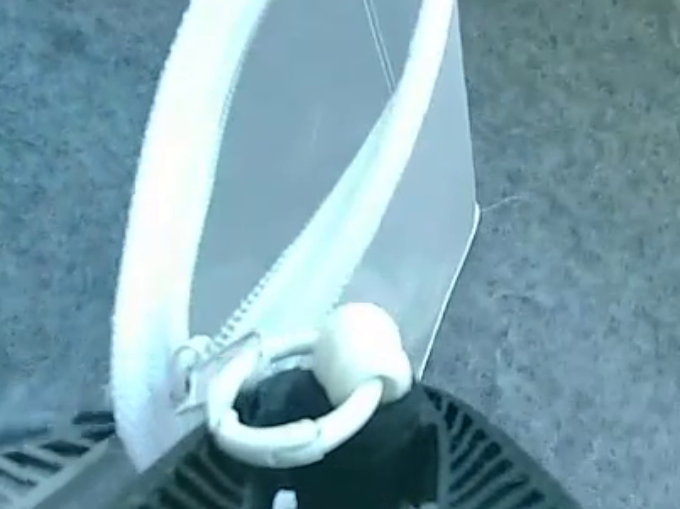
Find the distance between the point at (467, 29) and the camera. Report lengths in m. Roughly is fine. Tell me briefly.
The point at (467, 29) is at a depth of 0.36 metres.
Checking: how far is the point at (575, 283) from my camera right now in m? Roughly is fine. Use a full sentence.
Measured from the camera, the point at (575, 283) is 0.33 metres away.
Say how far the point at (164, 335) is from the point at (575, 283). Report lengths in m. Roughly is fine. Use a full sentence.
The point at (164, 335) and the point at (575, 283) sit about 0.24 metres from each other.
How far from the camera would you say the point at (655, 217) is in m? Roughly is fine. Use a full sentence.
From where the picture was taken, the point at (655, 217) is about 0.34 metres away.
Okay, the point at (164, 335) versus the point at (131, 29): which one's closer to the camera? Use a full sentence.
Of the point at (131, 29) and the point at (164, 335), the one nearer the lens is the point at (164, 335).
what is distance between the point at (655, 217) and the point at (467, 29)
Report lengths in m. Roughly is fine. Use a full sentence.
The distance separating the point at (655, 217) and the point at (467, 29) is roughly 0.13 metres.
distance the point at (131, 29) and the point at (570, 274)
Report lengths in m. Roughly is fine. Use a full sentence.
In the real scene, the point at (131, 29) and the point at (570, 274) are separated by 0.23 metres, point to point.
Checking: how far is the point at (570, 274) from my camera right now in m? Roughly is fine. Use a full sentence.
In this image, the depth of the point at (570, 274) is roughly 0.33 metres.
